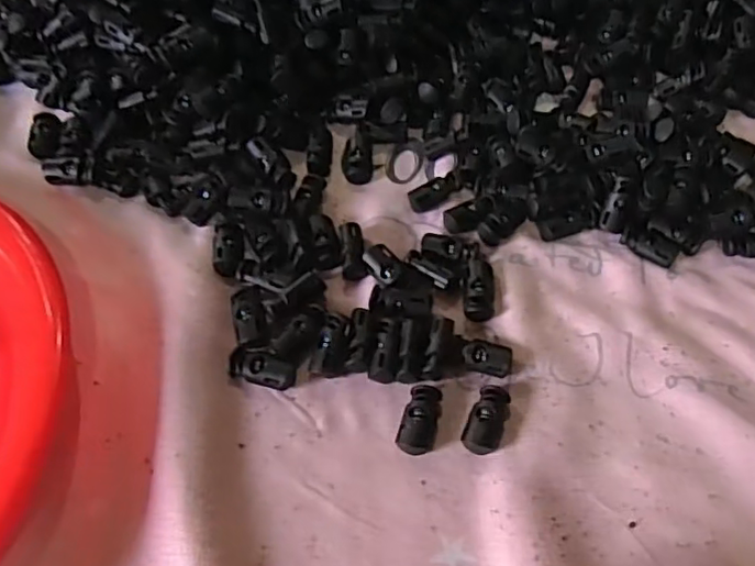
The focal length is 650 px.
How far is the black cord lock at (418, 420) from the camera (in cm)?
26.6
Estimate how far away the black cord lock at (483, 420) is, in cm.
26.6
